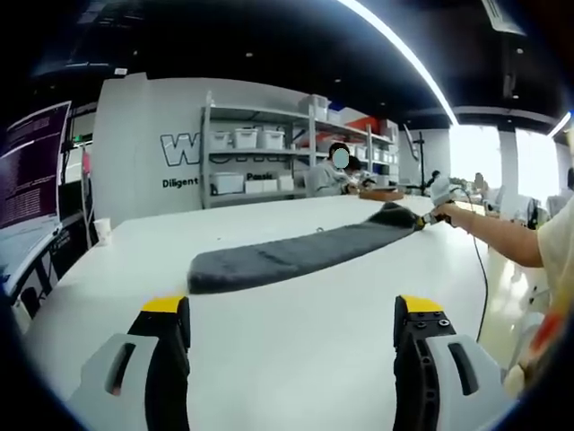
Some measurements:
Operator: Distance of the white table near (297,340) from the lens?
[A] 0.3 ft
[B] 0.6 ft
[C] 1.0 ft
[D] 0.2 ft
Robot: [B]
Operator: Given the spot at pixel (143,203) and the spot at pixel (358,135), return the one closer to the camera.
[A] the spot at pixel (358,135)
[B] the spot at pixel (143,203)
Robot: [B]
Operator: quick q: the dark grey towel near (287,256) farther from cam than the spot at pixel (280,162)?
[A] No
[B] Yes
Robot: [A]
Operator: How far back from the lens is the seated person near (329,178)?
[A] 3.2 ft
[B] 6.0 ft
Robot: [B]
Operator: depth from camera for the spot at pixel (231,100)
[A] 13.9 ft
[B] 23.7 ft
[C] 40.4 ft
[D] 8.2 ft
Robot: [D]
